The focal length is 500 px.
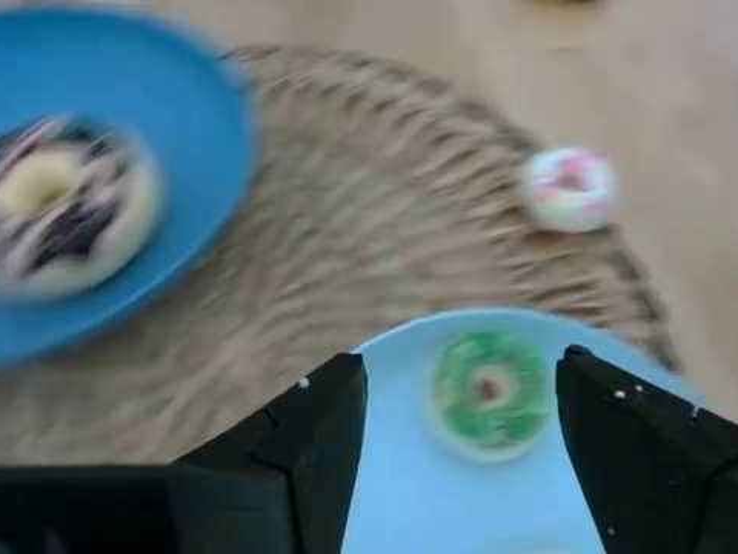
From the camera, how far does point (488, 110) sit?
11.38 inches

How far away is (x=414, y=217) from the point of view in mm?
247

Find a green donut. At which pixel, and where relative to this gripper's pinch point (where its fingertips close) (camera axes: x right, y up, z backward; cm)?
(491,387), offset (2.5, -2.1, -7.4)

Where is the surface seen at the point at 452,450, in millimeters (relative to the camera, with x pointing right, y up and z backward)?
(31, -64, -182)

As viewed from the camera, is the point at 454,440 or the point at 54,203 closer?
the point at 454,440

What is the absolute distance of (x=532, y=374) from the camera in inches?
7.26

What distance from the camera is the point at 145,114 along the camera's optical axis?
261mm

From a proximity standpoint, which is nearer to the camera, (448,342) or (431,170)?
(448,342)

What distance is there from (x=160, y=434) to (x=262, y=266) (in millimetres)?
80

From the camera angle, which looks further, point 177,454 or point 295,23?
point 295,23

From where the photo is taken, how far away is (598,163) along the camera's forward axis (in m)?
0.241

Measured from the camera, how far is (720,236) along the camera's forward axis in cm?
24.8

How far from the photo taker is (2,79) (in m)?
0.268

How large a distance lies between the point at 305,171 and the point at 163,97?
79 millimetres

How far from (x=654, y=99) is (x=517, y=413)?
23.9 cm

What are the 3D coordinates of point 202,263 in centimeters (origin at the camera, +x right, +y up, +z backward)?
(-7.4, 0.6, -23.2)

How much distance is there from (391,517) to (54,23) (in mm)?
287

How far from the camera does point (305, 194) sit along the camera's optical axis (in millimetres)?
253
